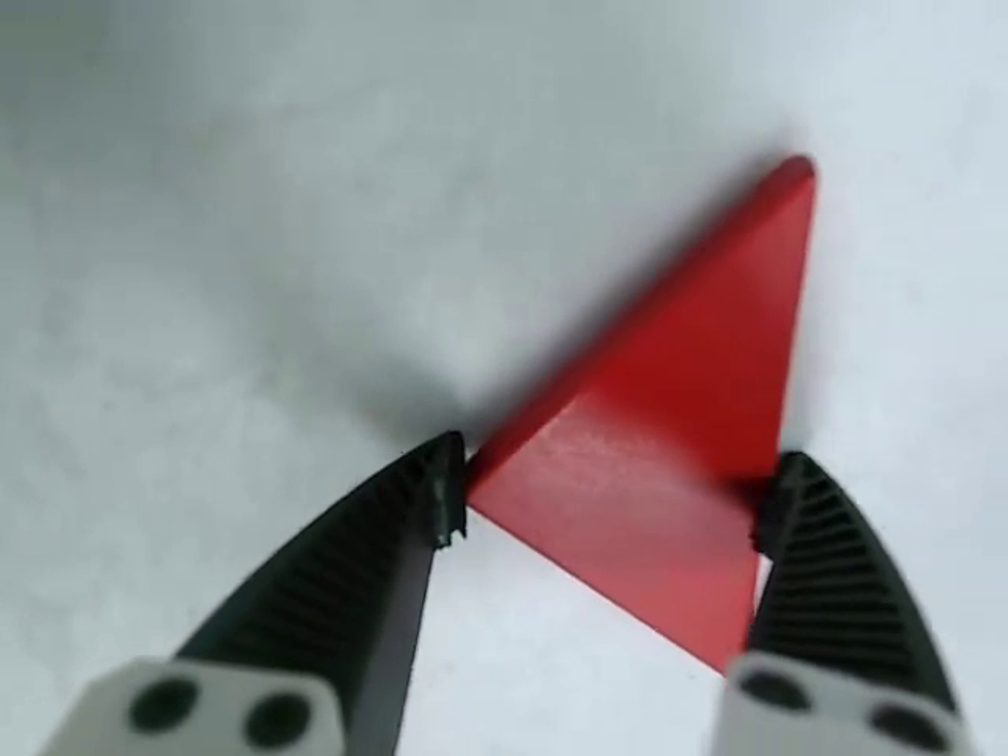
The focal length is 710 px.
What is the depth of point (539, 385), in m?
0.118
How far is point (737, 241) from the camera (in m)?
0.106
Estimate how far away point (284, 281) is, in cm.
11.1
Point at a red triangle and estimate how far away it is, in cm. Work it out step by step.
Pixel: (621, 465)
Edges: (587, 583), (804, 261)
Apparent size = sqrt((804 - 587)^2 + (583 - 261)^2) = 388 px
Actual size ≈ 6.9 cm
Depth = focal length * actual size / apparent size = 710 * 6.9 / 388 = 12.6 cm
